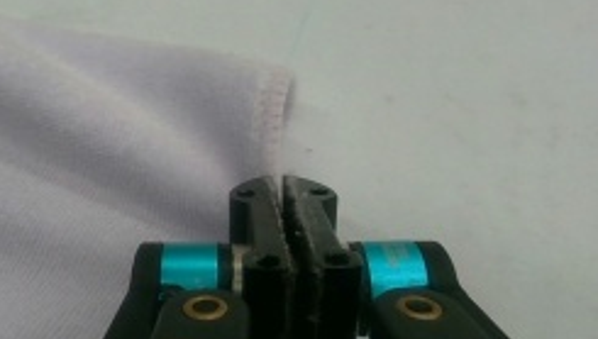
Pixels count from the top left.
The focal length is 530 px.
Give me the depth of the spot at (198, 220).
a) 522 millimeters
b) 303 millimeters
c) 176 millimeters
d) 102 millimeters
d) 102 millimeters
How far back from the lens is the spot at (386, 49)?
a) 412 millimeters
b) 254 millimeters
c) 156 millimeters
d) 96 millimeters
c) 156 millimeters
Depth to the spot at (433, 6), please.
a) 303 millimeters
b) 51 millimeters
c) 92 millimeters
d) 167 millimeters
d) 167 millimeters
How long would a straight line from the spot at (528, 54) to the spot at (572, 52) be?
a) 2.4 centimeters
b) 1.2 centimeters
b) 1.2 centimeters
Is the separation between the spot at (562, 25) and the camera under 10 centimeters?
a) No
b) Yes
a) No
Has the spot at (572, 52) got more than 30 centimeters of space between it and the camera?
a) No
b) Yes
a) No
